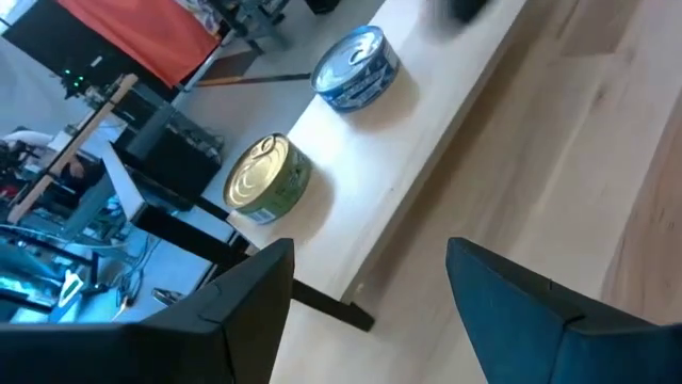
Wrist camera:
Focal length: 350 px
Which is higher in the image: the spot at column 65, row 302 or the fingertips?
The fingertips.
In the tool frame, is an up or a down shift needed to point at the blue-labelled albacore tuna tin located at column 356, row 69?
Up.
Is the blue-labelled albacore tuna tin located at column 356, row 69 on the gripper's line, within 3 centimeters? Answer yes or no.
No.
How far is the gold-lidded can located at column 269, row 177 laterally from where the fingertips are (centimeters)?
Left by 7.6 centimeters.
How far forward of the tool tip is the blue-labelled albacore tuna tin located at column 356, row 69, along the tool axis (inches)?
About 9.4 inches.
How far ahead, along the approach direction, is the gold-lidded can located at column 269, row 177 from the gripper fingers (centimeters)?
About 19.6 centimeters.
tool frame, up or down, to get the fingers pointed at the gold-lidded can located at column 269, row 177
Down.
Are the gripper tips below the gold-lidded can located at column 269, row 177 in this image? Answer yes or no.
Yes.
